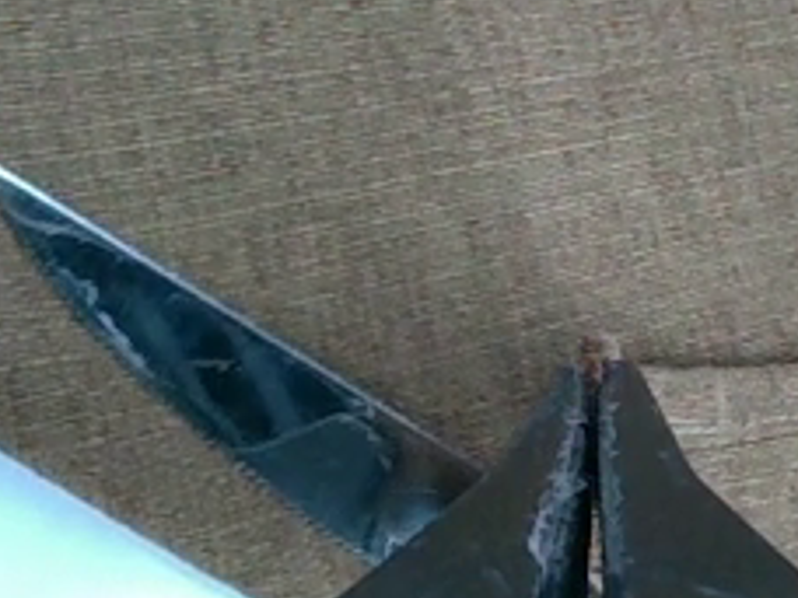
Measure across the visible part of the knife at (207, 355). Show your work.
Physical span ≈ 1.3 cm
Endpoints: (174, 406), (236, 313)
Span in pixels = √((236 − 174)² + (406 − 313)²) = 112 px
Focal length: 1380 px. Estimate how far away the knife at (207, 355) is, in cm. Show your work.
Depth = focal length × physical span ÷ span in pixels = 1380 × 1.3 ÷ 112 = 16.0 cm
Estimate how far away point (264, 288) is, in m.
0.17
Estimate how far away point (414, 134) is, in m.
0.18
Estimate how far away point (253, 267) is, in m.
0.17
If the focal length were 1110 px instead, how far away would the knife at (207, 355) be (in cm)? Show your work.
Depth = focal length × physical span ÷ span in pixels = 1110 × 1.3 ÷ 112 = 12.9 cm
